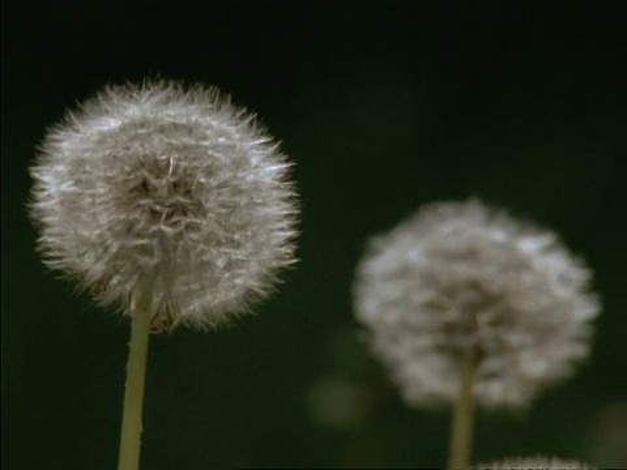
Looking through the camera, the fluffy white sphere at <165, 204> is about 31.9 cm away.
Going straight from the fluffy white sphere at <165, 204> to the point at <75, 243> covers 1.7 cm.
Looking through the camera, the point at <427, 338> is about 35.7 cm away.
